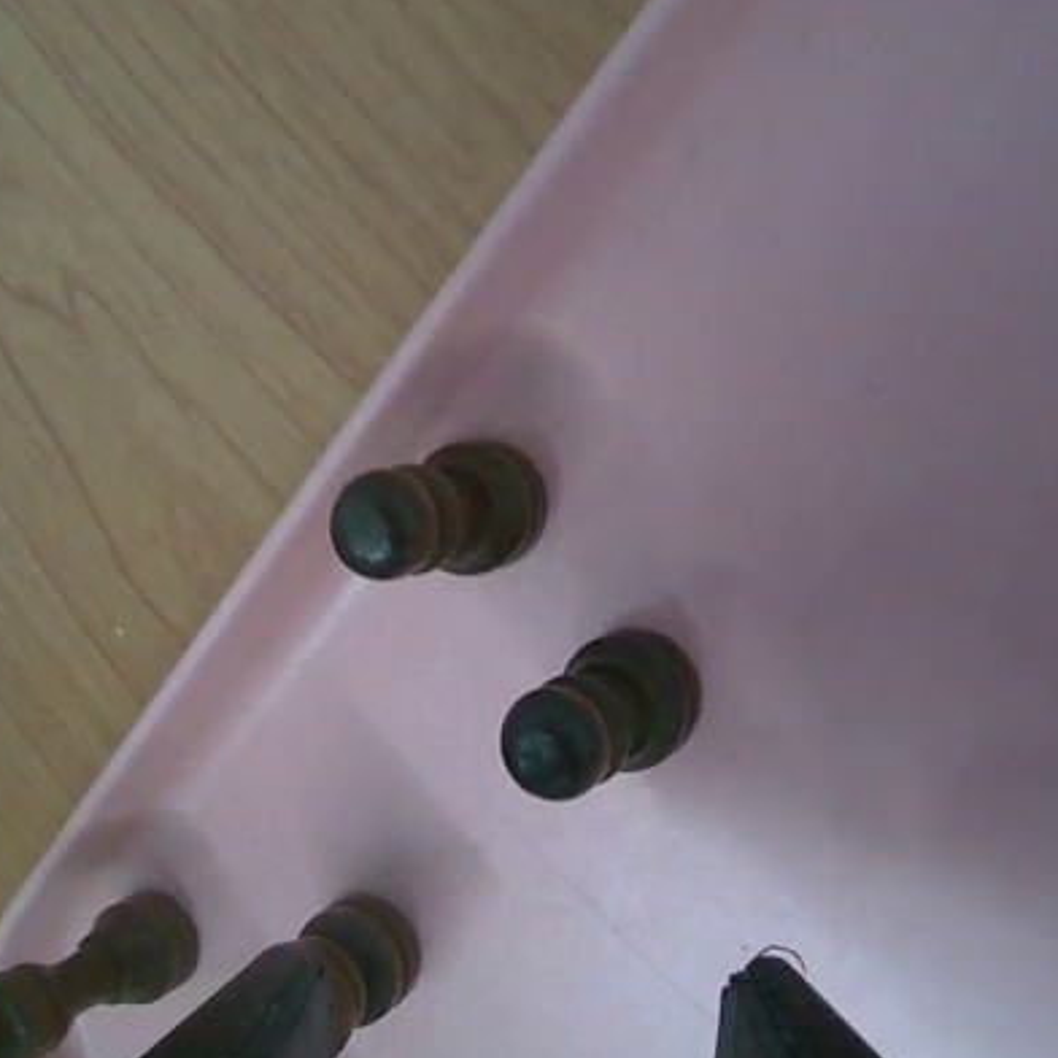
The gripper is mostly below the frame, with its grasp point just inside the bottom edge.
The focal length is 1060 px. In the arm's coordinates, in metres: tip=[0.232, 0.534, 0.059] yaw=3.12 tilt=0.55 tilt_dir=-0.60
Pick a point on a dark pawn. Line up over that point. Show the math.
Dark pawn: pixel (619, 711)
Spot straight below the gripper: (671, 878)
Offset right in the image ≈ 0.000 m
Offset up in the image ≈ 0.024 m
Image right, in the arm's axes = (cos(yaw), sin(yaw)) = (cos(3.12), sin(3.12)) = (-1.000, 0.022)
Image up, in the arm's axes = (-sin(yaw), cos(yaw)) = (-0.022, -1.000)
Move = offset right × image right + offset up × image up = 0.000 × (-1.000, 0.022) + 0.024 × (-0.022, -1.000) = (-0.001, -0.024) m
Target = tip + move = (0.232, 0.534) + (-0.001, -0.024) = (0.231, 0.510) m
Distance to move = √((-0.001)² + (-0.024)²) = 0.024 m
Lined up to begin with (within 0.02 m)? 0.024 ≥ 0.02, so no
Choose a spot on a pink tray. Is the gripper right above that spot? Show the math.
Pink tray: pixel (927, 333)
Spot straight below the gripper: (671, 878)
Offset right in the image ≈ 0.025 m
Offset up in the image ≈ 0.062 m
Image right, in the arm's axes = (cos(yaw), sin(yaw)) = (cos(3.12), sin(3.12)) = (-1.000, 0.022)
Image up, in the arm's axes = (-sin(yaw), cos(yaw)) = (-0.022, -1.000)
Move = offset right × image right + offset up × image up = 0.025 × (-1.000, 0.022) + 0.062 × (-0.022, -1.000) = (-0.026, -0.061) m
Target = tip + move = (0.232, 0.534) + (-0.026, -0.061) = (0.206, 0.473) m
Distance to move = √((-0.026)² + (-0.061)²) = 0.066 m
Lined up (within 0.02 m)? 0.066 ≥ 0.02, so no
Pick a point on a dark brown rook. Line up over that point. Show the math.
Dark brown rook: pixel (133, 959)
Spot straight below the gripper: (671, 878)
Offset right in the image ≈ -0.080 m
Offset up in the image ≈ -0.024 m
Image right, in the arm's axes = (cos(yaw), sin(yaw)) = (cos(3.12), sin(3.12)) = (-1.000, 0.022)
Image up, in the arm's axes = (-sin(yaw), cos(yaw)) = (-0.022, -1.000)
Move = offset right × image right + offset up × image up = -0.080 × (-1.000, 0.022) + (-0.024) × (-0.022, -1.000) = (0.081, 0.022) m
Target = tip + move = (0.232, 0.534) + (0.081, 0.022) = (0.313, 0.556) m
Distance to move = √(0.081² + 0.022²) = 0.084 m
Lined up to begin with (within 0.02 m)? 0.084 ≥ 0.02, so no
